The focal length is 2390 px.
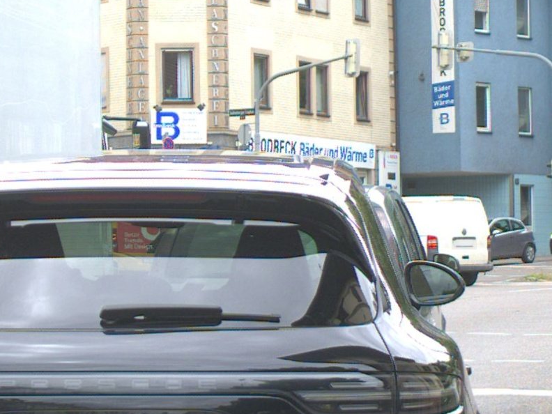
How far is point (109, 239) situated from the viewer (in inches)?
231

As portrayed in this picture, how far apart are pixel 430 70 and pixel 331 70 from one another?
600 centimetres

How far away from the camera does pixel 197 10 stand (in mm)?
69120

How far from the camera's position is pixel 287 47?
234ft

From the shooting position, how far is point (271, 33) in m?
70.7

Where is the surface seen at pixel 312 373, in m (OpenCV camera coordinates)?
(0.09, 0.40, 5.82)

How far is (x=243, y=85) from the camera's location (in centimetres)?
6914

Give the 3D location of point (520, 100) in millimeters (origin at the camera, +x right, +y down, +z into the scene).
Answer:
(8117, -3532, 79842)

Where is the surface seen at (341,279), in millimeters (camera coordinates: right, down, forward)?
(167, 183, 6073)

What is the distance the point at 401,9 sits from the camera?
78218 mm

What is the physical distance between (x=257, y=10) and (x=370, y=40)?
284 inches

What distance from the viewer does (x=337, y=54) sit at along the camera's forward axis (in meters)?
74.4

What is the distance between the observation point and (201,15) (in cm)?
6911

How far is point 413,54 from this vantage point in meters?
79.0
